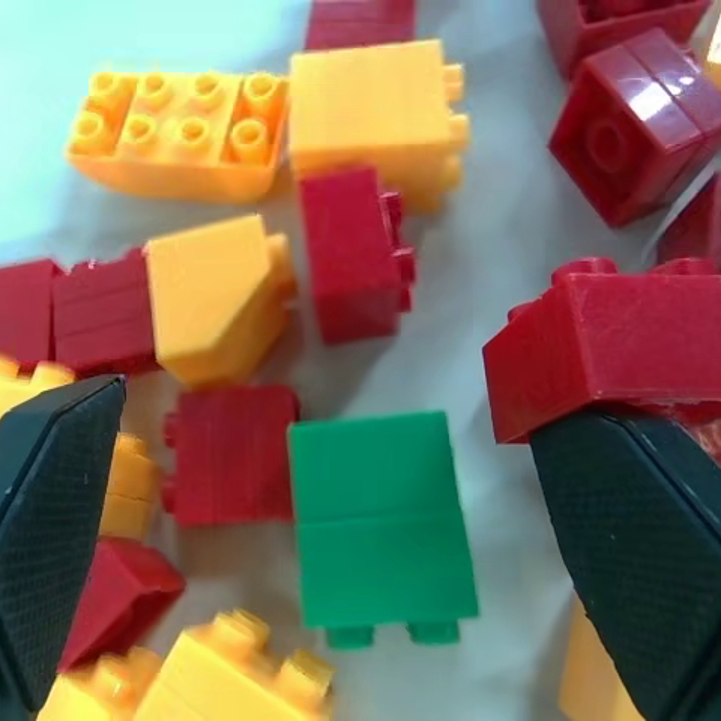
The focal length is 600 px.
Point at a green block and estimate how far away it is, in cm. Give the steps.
Location: (377, 520)
Endpoints: (374, 417), (391, 622)
Apparent size = √((391 − 374)² + (622 − 417)²) = 206 px
True size ≈ 3.5 cm
Distance from the camera = focal length × true size ÷ apparent size = 600 × 3.5 ÷ 206 = 10.2 cm
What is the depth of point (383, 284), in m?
0.123
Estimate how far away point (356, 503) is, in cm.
10.5
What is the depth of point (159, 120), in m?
0.155
